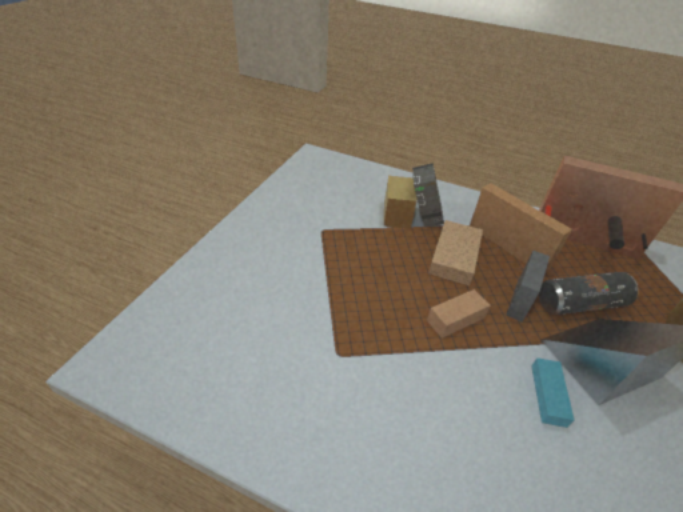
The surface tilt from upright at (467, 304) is 90°.
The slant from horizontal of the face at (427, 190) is 89°.
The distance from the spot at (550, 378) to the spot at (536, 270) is 156 millimetres.
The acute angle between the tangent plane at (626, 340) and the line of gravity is 44°.
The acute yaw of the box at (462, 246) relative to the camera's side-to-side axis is 69°.
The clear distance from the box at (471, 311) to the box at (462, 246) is 35 millimetres.
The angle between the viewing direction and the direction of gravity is 47°.
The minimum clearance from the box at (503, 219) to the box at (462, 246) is 20 millimetres.
